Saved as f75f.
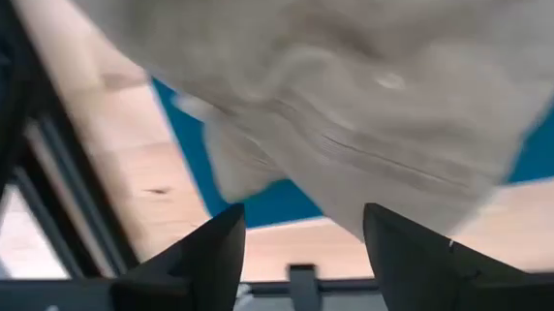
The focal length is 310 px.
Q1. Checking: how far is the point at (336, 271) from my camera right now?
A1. 28.8 centimetres.

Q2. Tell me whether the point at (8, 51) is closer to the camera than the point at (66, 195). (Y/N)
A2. Y.

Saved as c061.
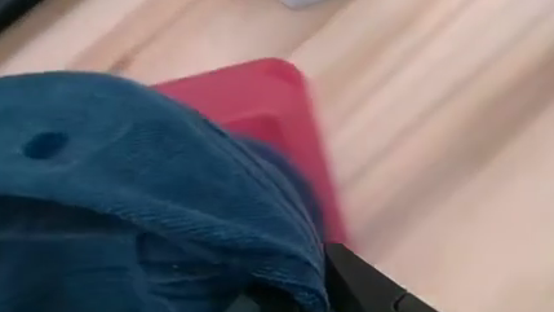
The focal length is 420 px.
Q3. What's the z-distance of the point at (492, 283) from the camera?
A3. 27.1 centimetres.

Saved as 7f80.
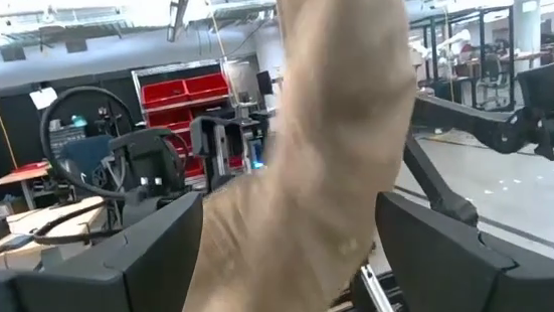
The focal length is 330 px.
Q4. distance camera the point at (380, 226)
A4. 10.7 centimetres.

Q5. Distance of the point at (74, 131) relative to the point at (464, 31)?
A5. 596.0 centimetres.

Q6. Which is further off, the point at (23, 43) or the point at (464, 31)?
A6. The point at (464, 31).

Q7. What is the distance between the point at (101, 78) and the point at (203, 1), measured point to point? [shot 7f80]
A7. 182.5 centimetres.

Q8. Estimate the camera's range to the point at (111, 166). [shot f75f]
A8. 28.5 centimetres.

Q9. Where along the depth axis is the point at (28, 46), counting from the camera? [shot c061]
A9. 27.8 centimetres.

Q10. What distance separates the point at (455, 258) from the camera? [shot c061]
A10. 27.2 centimetres.

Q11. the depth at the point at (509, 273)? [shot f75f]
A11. 6.0 centimetres.

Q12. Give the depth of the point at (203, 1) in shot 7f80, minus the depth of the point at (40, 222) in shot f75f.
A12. 421.9 centimetres.

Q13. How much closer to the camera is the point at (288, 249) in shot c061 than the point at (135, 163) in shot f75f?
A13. 19.4 centimetres.

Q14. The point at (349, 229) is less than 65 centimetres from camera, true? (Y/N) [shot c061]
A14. Y.

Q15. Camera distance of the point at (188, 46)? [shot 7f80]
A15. 482.3 centimetres.

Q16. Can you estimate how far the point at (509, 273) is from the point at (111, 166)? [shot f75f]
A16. 29.9 centimetres.

